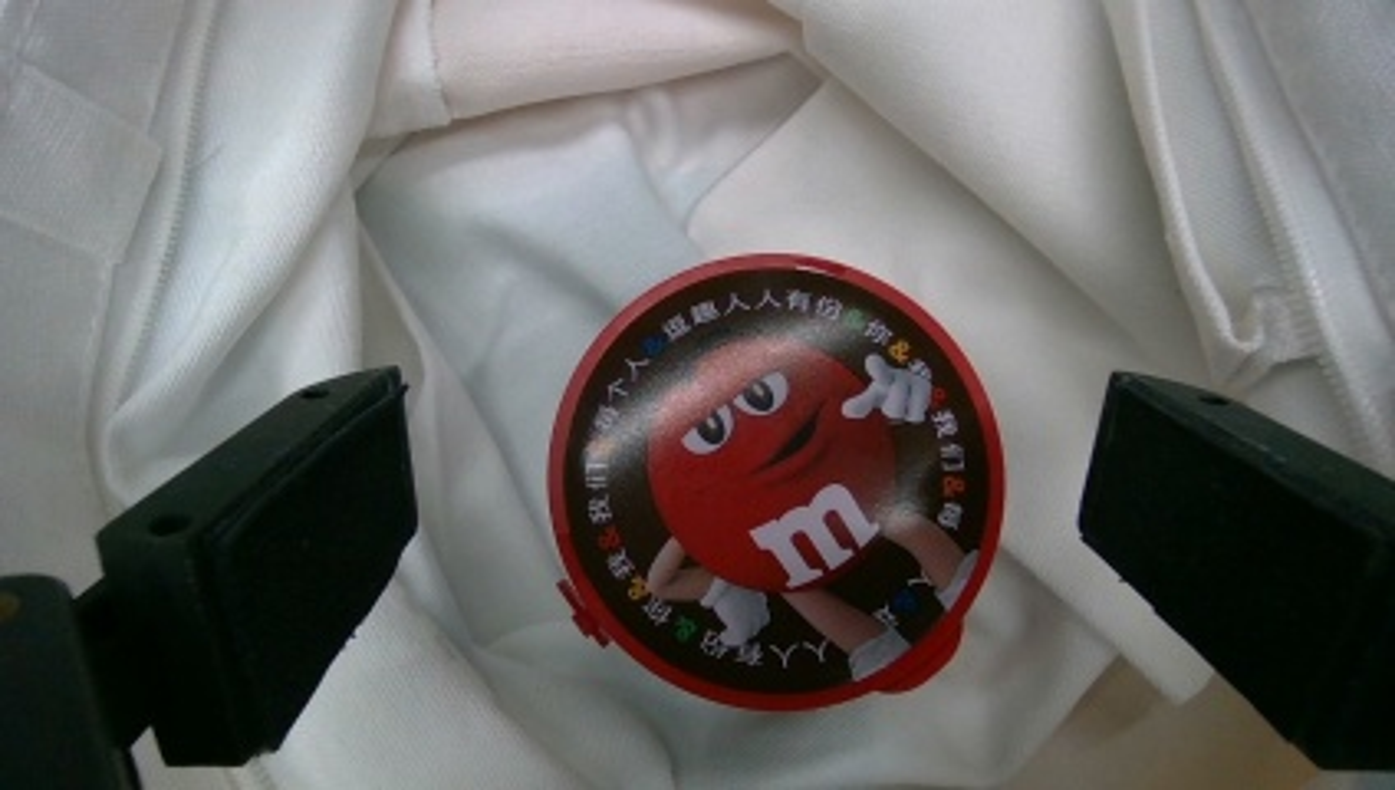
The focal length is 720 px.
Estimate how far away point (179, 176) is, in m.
0.137
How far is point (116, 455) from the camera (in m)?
0.129
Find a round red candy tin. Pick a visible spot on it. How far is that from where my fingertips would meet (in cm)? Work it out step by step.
Where the fingertips would meet: pixel (761, 408), depth ≈ 11.2 cm
Round red candy tin: pixel (778, 469), depth ≈ 9.8 cm
Ahead = object depth - fingertip depth = 9.8 - 11.2 = -1.4 cm
Right of the fingertips ≈ 0.1 cm
Down from the fingertips ≈ 0.8 cm
Straight-line distance = sqrt(ahead^2 + right^2 + down^2) = sqrt((-1.4)^2 + 0.1^2 + 0.8^2) = 1.6 cm
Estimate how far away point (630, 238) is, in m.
0.185
